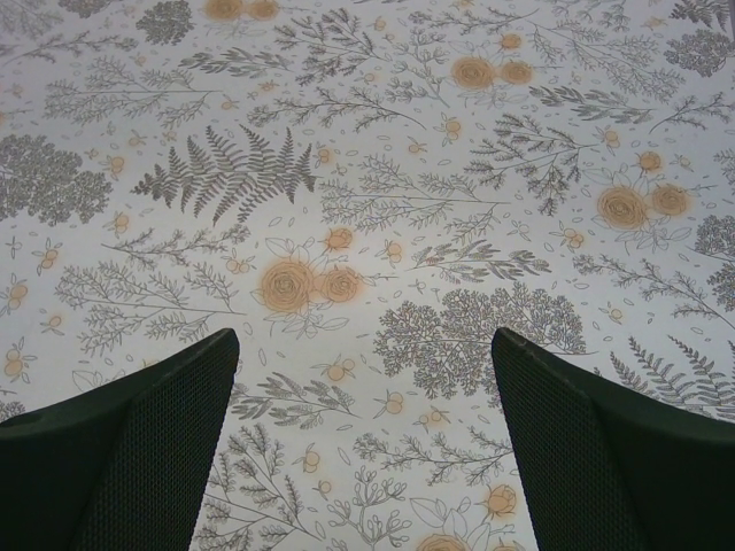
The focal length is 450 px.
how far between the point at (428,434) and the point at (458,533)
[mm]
63 millimeters
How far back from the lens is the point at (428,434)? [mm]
310 millimeters
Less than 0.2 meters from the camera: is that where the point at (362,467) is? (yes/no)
no
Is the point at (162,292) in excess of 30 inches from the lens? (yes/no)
no
